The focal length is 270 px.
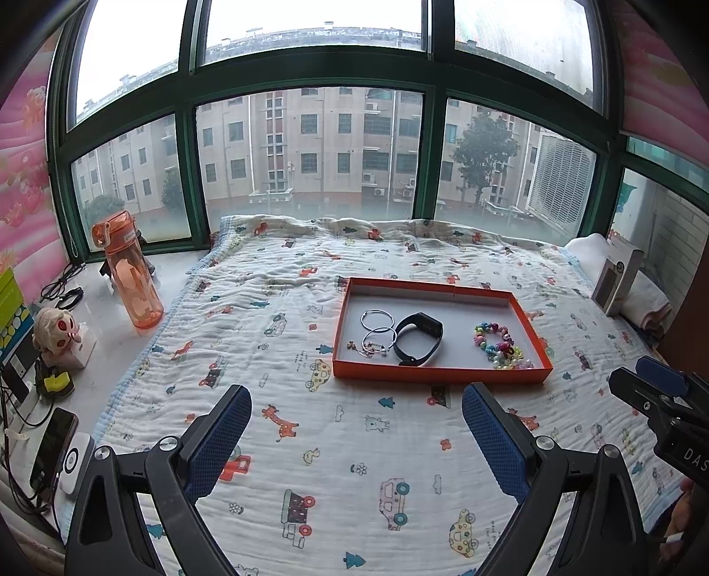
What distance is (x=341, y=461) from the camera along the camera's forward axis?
24.0cm

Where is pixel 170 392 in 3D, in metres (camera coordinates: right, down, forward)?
(-0.245, 0.112, 0.289)

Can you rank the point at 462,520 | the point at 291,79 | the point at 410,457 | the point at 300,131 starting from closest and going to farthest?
1. the point at 462,520
2. the point at 410,457
3. the point at 291,79
4. the point at 300,131

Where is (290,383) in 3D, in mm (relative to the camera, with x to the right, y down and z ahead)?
(-80, 92, 319)

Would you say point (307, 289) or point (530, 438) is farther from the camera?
point (307, 289)

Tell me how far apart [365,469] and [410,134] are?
668 mm

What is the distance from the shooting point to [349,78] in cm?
43.9

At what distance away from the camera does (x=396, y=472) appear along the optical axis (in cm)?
23.1

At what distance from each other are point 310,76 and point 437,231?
487 mm

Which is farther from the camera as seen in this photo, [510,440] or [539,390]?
[539,390]

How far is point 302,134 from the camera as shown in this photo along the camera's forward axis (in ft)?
1.795

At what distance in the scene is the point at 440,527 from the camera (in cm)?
17.9

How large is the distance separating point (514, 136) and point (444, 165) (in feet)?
0.764

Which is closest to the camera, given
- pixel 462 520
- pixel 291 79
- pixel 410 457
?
pixel 462 520

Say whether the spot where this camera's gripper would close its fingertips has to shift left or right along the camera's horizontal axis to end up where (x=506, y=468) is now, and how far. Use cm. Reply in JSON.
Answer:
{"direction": "right", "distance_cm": 4.8}

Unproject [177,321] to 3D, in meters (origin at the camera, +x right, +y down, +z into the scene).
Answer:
(-0.308, 0.022, 0.399)

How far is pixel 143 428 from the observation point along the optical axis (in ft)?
0.779

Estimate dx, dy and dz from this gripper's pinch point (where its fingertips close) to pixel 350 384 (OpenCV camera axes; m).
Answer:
(-0.006, 0.058, 0.191)

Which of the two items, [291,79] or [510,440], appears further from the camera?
[291,79]

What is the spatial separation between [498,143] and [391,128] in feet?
0.957

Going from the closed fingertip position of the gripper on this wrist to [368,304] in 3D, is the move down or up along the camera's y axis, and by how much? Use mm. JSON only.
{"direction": "up", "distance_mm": 41}

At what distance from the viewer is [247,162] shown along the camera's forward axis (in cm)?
57.9

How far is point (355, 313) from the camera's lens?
43.1 cm

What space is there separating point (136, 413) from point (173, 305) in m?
0.233

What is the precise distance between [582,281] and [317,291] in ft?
2.263

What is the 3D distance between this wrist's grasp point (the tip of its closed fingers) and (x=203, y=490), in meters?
0.087

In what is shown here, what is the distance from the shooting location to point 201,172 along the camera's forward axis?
57.7 cm
